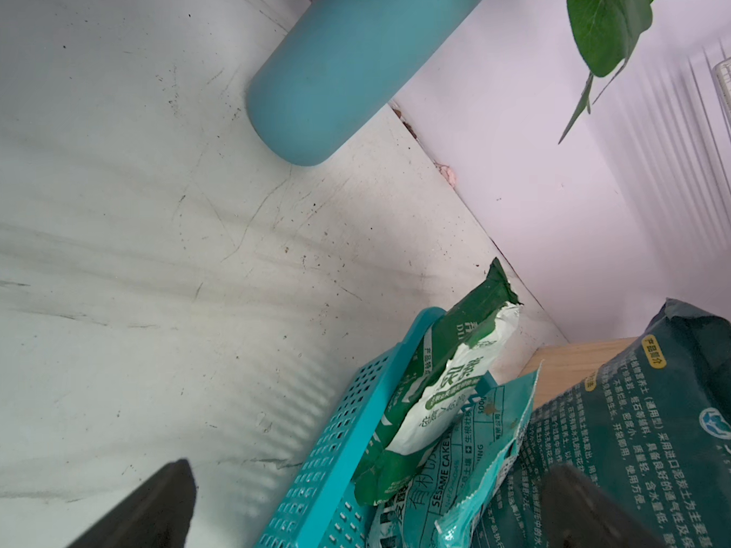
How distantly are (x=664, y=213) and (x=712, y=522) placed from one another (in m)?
0.428

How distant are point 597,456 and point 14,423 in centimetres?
36.1

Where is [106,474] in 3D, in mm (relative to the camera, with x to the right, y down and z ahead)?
(-160, 116, 228)

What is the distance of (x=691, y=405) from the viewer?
0.726 feet

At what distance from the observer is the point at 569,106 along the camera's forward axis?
44.0 centimetres

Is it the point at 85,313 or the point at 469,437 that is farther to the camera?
the point at 469,437

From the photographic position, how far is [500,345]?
244 millimetres

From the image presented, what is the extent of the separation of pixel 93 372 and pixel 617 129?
568 millimetres

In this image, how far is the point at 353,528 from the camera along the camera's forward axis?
1.069ft

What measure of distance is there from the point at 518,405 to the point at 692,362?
11.4cm

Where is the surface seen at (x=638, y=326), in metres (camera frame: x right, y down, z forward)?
(0.498, 0.090, 0.652)

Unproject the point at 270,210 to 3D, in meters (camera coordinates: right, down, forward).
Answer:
(-0.089, -0.056, 0.346)

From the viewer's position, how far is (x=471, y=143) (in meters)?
0.516

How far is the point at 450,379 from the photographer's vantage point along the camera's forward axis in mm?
244

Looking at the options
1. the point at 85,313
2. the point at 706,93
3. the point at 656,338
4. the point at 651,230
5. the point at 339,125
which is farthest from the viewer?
the point at 651,230

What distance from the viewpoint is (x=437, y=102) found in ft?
1.619

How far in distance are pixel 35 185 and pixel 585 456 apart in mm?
405

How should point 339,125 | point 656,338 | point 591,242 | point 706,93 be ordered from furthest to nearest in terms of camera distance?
point 591,242
point 706,93
point 339,125
point 656,338

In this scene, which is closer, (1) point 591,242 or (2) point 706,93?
(2) point 706,93

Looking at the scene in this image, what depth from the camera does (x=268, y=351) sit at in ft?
1.033

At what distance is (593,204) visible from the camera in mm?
517

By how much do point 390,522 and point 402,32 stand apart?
33.9 cm

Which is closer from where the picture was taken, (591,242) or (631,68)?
(631,68)
